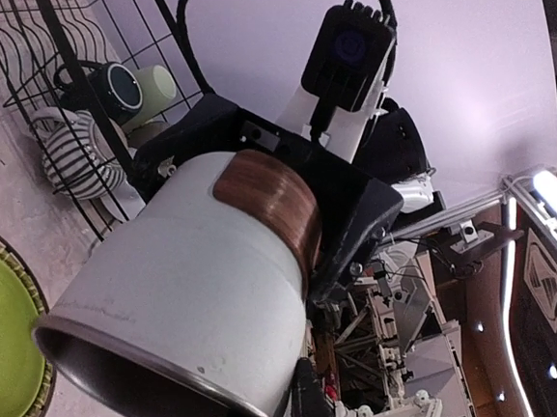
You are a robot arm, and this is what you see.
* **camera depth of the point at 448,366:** 341.4 centimeters
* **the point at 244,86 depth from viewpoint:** 67.6 centimeters
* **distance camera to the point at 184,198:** 9.6 centimeters
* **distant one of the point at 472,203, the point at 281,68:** the point at 472,203
